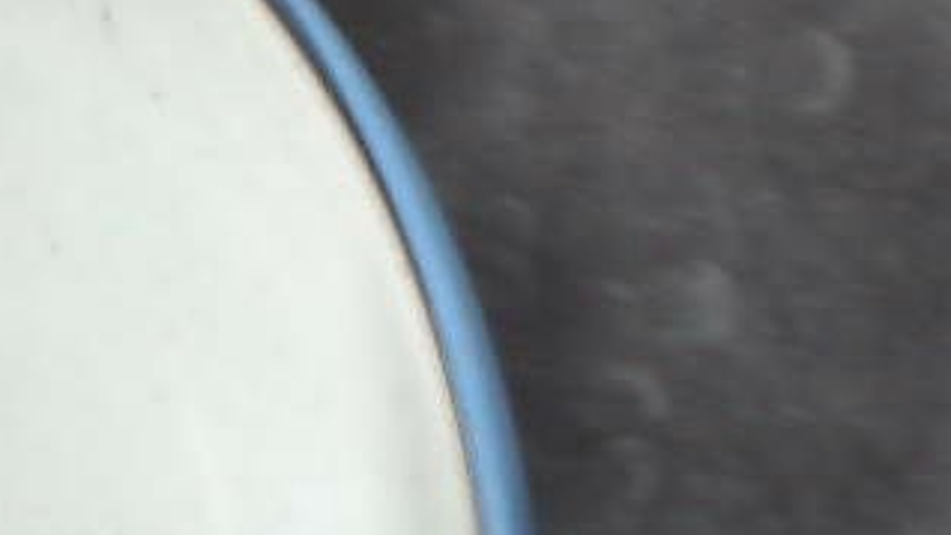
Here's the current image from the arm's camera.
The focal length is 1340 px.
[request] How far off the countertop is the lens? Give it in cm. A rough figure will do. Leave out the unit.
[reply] 21
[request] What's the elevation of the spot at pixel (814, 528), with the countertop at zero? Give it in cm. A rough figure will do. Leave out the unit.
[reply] 0
